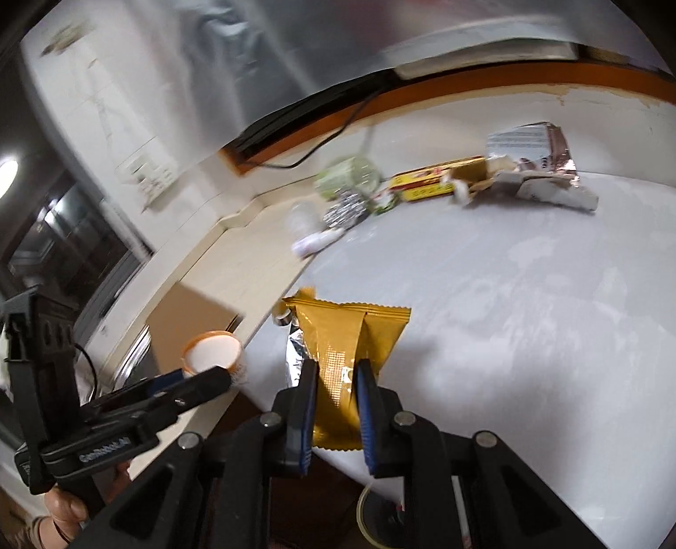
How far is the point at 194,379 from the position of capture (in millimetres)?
139

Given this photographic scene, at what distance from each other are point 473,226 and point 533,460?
0.230 metres

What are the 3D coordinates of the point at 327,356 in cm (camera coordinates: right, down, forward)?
(-0.4, 3.4, 10.8)

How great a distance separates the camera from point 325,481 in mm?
476

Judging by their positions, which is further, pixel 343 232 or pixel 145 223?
pixel 145 223

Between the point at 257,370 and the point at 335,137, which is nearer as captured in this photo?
the point at 257,370

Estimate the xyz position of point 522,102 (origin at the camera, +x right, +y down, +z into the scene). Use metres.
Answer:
(0.220, -0.214, 0.220)

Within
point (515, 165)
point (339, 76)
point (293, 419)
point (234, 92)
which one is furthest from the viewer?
point (234, 92)

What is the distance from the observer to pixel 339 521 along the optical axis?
53.2 cm

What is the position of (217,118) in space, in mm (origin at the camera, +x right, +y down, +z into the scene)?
(-227, -302, 416)

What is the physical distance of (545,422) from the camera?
4.18 inches

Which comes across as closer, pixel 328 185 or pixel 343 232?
pixel 343 232

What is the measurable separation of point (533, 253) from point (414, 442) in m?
0.214

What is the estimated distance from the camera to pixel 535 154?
225 mm

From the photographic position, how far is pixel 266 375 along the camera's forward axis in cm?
25.6

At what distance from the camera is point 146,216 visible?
0.635 metres

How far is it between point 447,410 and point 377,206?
28.9 cm

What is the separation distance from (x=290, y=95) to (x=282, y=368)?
391 millimetres

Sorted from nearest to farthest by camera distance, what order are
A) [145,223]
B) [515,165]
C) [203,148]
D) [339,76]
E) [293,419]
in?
[293,419]
[515,165]
[339,76]
[203,148]
[145,223]

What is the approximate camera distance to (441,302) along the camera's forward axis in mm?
215

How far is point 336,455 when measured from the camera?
0.162 m

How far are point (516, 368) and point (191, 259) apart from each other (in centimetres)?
83.0

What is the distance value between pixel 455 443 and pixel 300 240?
1.103ft
